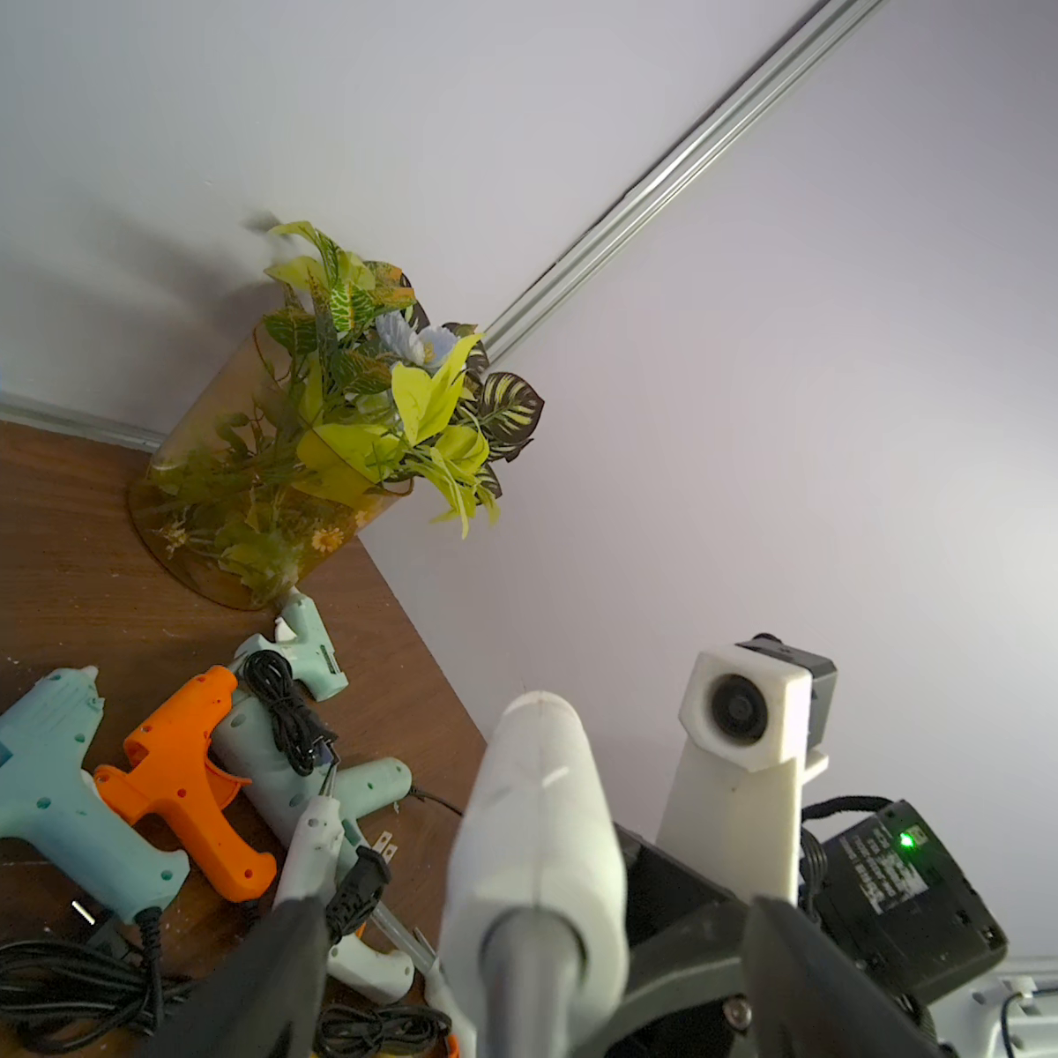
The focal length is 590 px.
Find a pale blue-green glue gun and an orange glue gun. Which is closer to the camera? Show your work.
Pale blue-green glue gun: at (44, 806), depth ≈ 27.1 cm
Orange glue gun: at (174, 784), depth ≈ 32.7 cm
Compare the depths: 27.1 < 32.7
Answer: pale blue-green glue gun
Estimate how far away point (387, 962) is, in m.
0.375
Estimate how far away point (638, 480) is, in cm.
70.3
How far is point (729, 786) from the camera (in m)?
0.191
